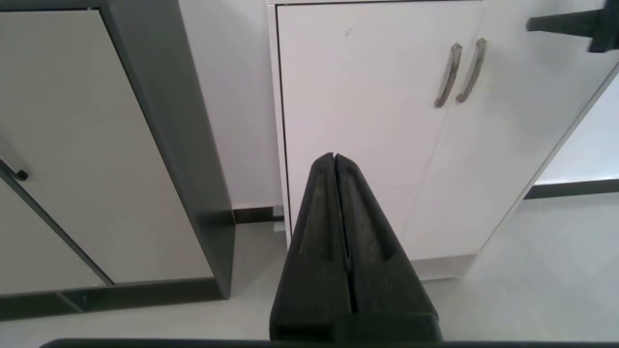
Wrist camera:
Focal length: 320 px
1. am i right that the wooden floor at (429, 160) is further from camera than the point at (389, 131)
can't see any wooden floor
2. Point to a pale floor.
(252, 262)
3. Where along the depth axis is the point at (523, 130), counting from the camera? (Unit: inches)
23.5 inches
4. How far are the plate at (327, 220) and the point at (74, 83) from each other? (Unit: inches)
no plate visible
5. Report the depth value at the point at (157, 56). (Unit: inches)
20.9 inches
